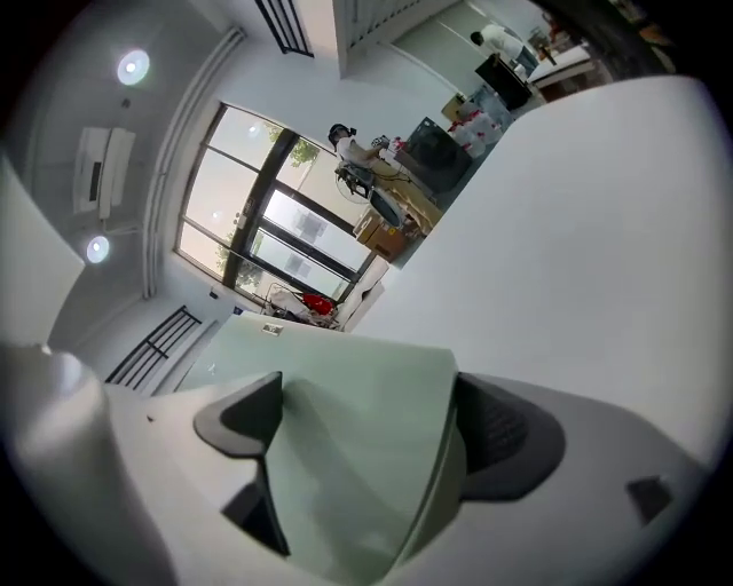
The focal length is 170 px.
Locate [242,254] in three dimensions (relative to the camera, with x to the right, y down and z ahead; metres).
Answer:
(-2.525, -0.688, 3.044)

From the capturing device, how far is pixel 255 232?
2.927m

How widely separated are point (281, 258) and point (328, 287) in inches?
44.43

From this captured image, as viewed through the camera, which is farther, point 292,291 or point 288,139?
point 292,291

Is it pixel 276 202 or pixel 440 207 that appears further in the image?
pixel 276 202

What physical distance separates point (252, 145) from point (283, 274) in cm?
256.7

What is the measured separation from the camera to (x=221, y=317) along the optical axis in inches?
132.69

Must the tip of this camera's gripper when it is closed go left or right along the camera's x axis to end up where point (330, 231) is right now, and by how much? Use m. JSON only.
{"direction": "left", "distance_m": 0.649}

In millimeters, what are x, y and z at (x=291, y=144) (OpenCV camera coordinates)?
(-1282, -2476, 2317)

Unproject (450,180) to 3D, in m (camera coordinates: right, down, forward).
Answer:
(1.074, -1.373, 1.845)

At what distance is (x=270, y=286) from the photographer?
3.290 meters

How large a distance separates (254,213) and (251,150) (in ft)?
3.938

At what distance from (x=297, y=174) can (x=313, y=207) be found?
0.671 metres

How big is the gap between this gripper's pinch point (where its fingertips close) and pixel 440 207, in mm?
2373

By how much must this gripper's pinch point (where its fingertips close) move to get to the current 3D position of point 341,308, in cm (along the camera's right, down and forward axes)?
(-49.2, 36.4, 341.3)

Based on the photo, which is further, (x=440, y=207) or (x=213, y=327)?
(x=213, y=327)

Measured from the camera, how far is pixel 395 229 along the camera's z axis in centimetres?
227.2

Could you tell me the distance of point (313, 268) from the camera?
333.4cm

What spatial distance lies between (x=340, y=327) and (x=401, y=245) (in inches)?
68.18

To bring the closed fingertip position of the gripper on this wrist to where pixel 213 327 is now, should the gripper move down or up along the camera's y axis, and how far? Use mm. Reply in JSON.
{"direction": "down", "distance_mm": 902}

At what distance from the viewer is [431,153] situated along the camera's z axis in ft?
5.596

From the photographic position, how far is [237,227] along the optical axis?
2799 millimetres

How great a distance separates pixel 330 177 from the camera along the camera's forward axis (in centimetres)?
265.0

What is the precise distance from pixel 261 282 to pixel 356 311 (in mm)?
2268

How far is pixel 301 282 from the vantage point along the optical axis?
3.451 m
